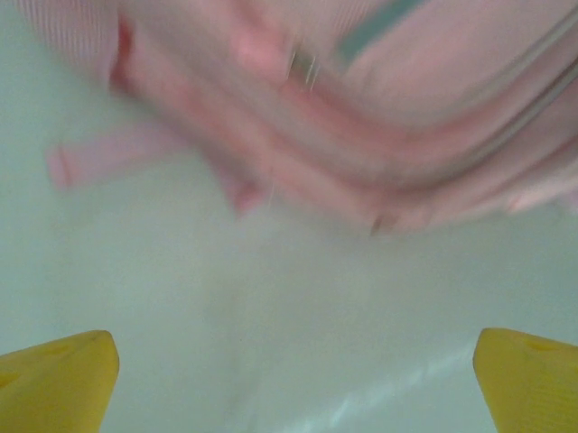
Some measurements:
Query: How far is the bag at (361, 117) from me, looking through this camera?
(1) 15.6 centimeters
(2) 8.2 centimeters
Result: 1
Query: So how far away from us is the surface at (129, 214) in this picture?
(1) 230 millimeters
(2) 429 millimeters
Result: 1
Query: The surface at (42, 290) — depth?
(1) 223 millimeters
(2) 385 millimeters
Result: 1
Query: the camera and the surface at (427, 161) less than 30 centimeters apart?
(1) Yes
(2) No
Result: 1
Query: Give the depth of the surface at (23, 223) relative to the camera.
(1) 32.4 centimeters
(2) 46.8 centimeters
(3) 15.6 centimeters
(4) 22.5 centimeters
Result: 4
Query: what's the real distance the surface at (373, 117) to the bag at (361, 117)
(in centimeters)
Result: 0.5 centimeters.
